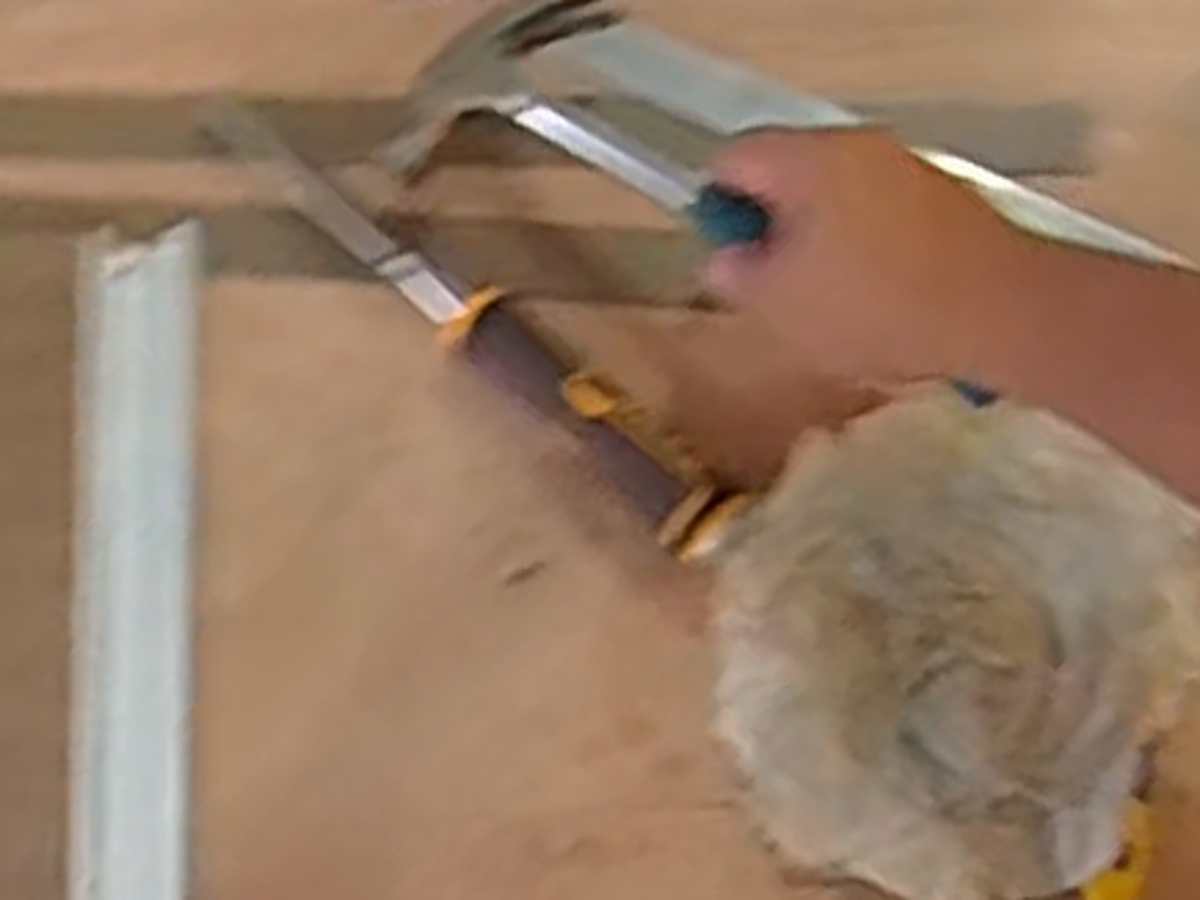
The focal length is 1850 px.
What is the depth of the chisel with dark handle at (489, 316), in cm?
68.1
